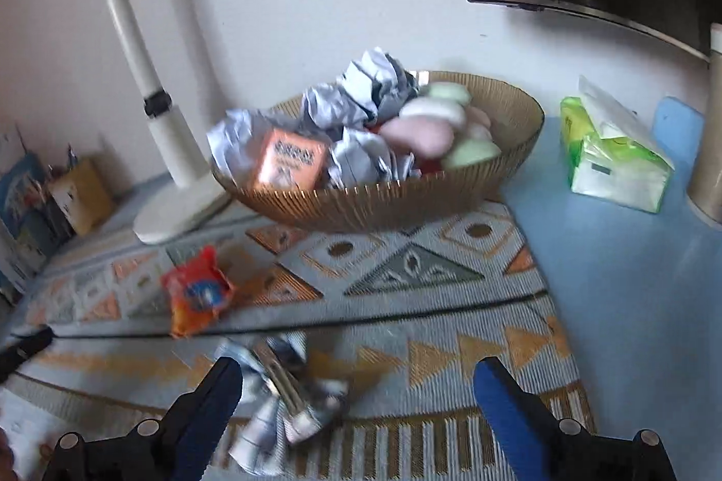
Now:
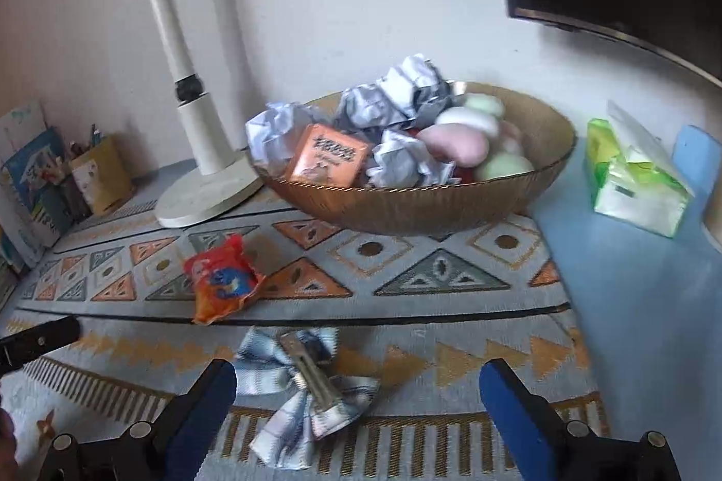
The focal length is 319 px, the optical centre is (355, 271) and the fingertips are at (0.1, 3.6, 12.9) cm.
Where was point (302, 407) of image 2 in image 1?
[275, 414]
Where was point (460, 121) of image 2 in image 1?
[423, 112]
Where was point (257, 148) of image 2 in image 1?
[219, 158]
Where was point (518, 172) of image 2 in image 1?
[484, 158]
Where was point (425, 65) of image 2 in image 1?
[384, 58]
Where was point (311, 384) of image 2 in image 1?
[283, 391]
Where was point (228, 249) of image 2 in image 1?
[202, 260]
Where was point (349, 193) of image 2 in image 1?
[312, 196]
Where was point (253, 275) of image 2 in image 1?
[227, 285]
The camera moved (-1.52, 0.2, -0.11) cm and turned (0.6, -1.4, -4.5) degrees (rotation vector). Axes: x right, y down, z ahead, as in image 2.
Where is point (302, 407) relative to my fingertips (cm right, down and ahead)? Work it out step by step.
In image 1: (275, 414)
Lens distortion: too large to triangulate
Estimated depth ≈ 13.9 cm
Right of the camera ≈ -2.5 cm
Down from the camera ≈ 6.4 cm
Offset = (right, down, depth) - fingertips = (-2.5, 6.4, 13.9) - (0.1, 3.6, 12.9) = (-2.6, 2.8, 1.0) cm
Would closing now pinch that exact spot? no
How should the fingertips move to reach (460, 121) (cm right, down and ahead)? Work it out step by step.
In image 1: (423, 112)
Lens distortion: too large to triangulate
Estimated depth ≈ 21.2 cm
Right of the camera ≈ 7.9 cm
Down from the camera ≈ -11.3 cm
Offset = (right, down, depth) - fingertips = (7.9, -11.3, 21.2) - (0.1, 3.6, 12.9) = (7.8, -14.9, 8.3) cm
Would closing now pinch that exact spot? no
